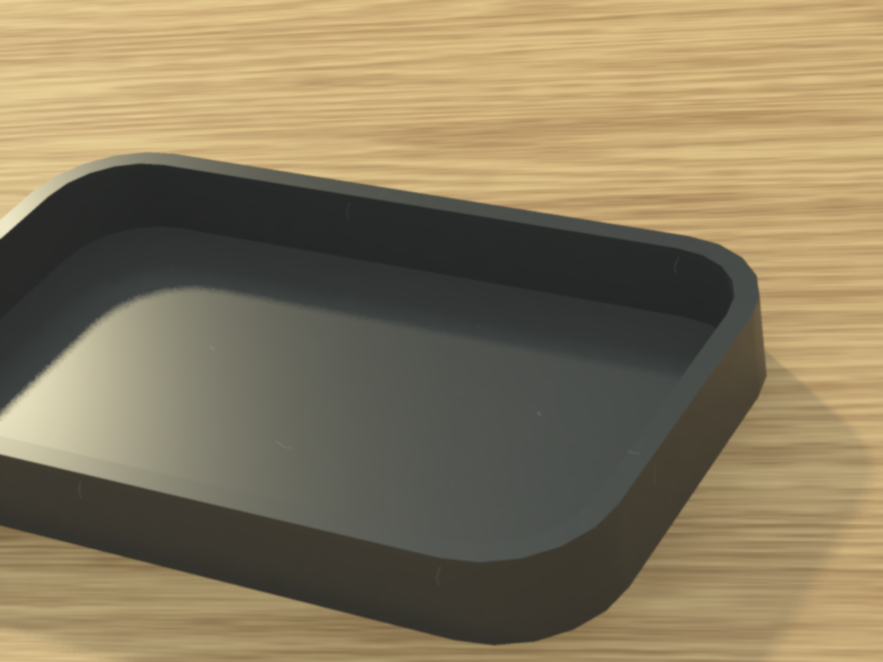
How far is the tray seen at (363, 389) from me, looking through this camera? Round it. 27 in from the camera.
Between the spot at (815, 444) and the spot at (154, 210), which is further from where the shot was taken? I think the spot at (154, 210).
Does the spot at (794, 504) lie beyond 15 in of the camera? yes
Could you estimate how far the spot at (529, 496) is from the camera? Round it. The depth is 25 in.
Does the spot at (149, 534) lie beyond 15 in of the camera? yes
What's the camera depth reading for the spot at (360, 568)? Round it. I'd say 23 in.
